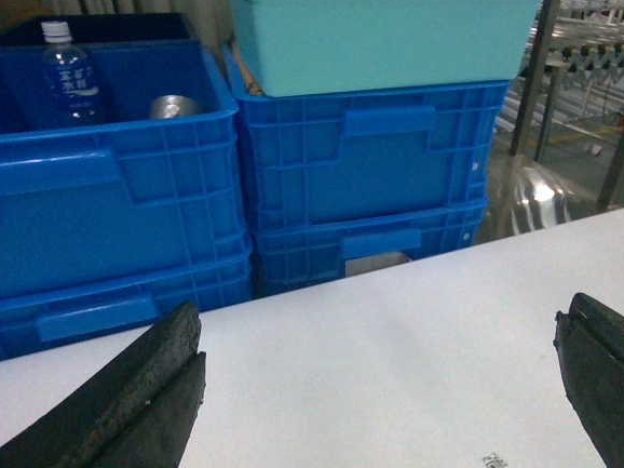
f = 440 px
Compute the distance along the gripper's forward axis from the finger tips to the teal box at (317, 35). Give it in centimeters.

Roughly 36.6 centimeters.

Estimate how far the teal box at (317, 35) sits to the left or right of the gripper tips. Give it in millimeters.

34 millimeters to the left.

